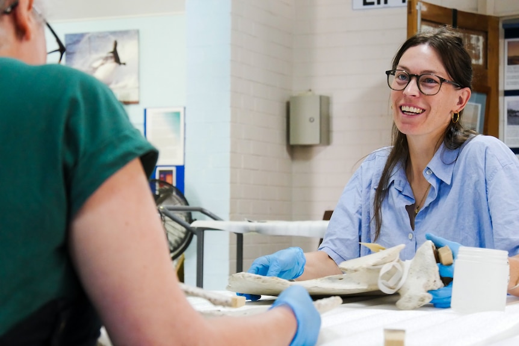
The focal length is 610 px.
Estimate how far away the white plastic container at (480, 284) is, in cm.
110.4
